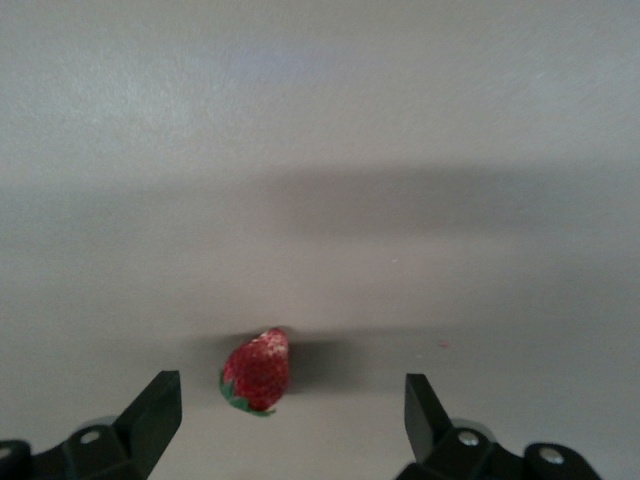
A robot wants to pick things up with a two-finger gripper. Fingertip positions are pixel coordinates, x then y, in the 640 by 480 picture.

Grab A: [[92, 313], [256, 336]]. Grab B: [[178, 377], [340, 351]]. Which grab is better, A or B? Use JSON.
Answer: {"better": "B", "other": "finger_hits_object"}

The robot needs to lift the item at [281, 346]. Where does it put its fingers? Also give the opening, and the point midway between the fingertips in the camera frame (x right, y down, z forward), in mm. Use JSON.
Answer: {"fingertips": [[206, 346], [313, 374]], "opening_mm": 53, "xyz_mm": [-30, 57, 185]}

